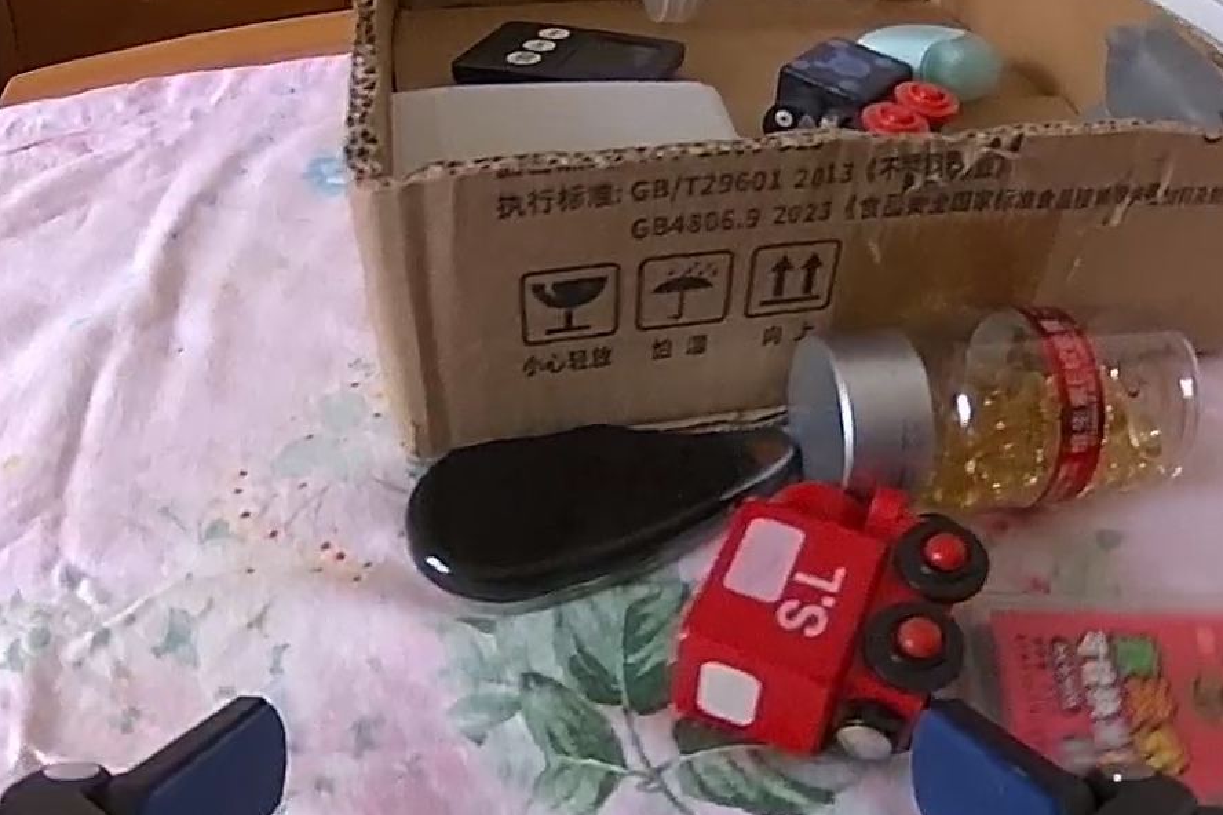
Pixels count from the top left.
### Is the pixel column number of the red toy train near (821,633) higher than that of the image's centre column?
yes

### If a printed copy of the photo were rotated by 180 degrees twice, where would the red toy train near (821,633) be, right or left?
right

